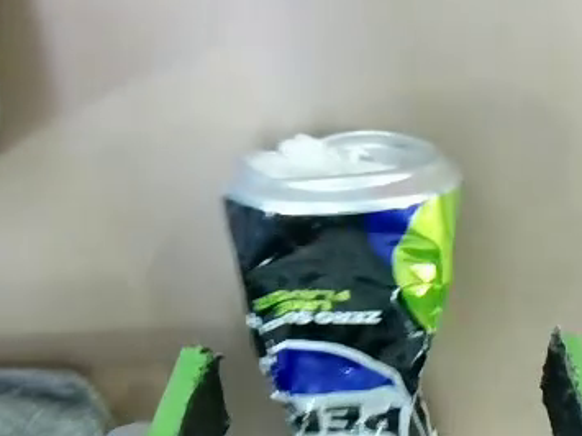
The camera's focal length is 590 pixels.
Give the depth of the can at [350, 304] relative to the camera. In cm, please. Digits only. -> 13.2
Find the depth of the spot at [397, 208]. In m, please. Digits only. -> 0.119
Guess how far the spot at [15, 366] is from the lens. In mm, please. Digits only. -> 208
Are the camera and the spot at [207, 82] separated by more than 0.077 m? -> yes
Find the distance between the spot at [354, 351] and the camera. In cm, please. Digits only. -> 13.7
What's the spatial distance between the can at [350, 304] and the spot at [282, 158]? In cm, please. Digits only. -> 3.6
